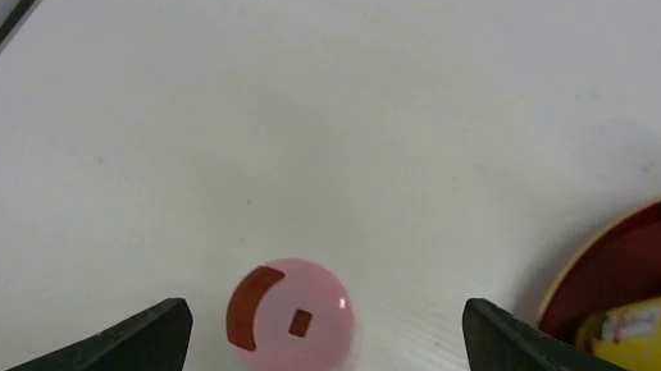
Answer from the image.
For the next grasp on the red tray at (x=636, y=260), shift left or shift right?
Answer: Right
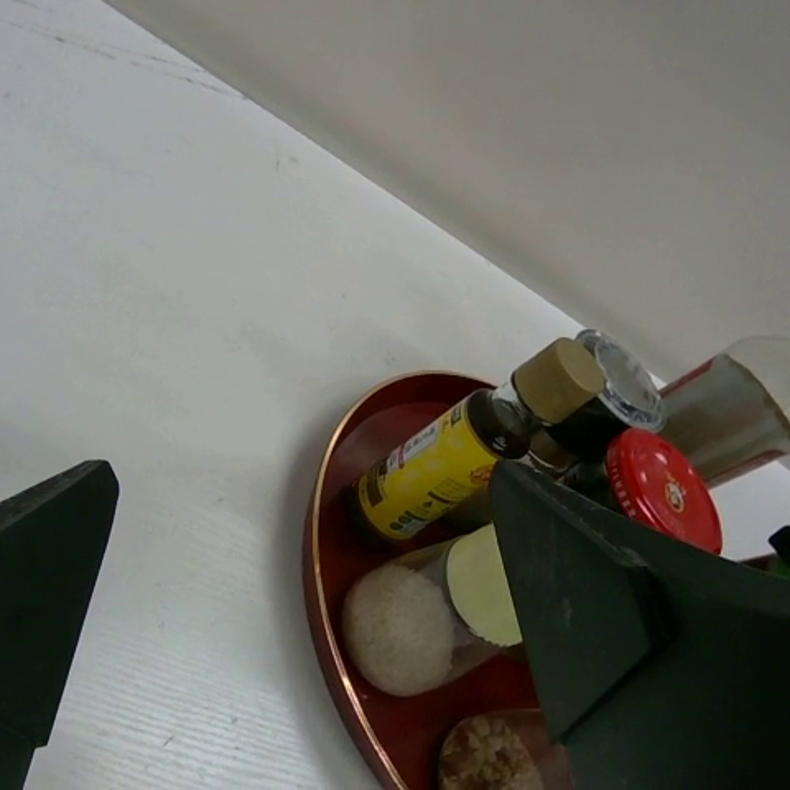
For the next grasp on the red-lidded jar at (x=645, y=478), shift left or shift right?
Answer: Right
